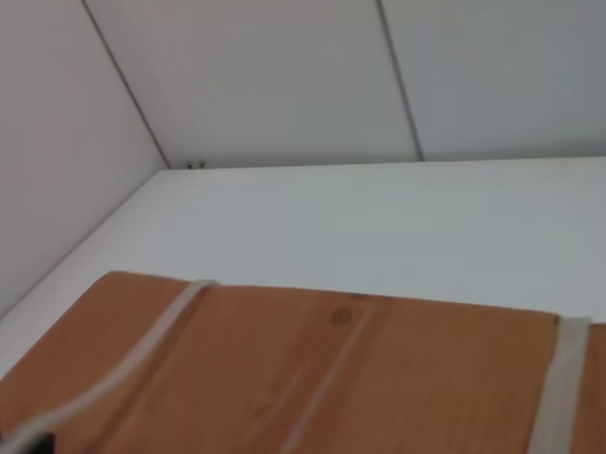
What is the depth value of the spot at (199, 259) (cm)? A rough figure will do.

74

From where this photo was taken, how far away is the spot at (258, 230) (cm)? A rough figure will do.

75

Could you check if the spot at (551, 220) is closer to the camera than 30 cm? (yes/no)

No.

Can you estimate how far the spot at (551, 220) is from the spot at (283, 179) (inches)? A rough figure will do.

14

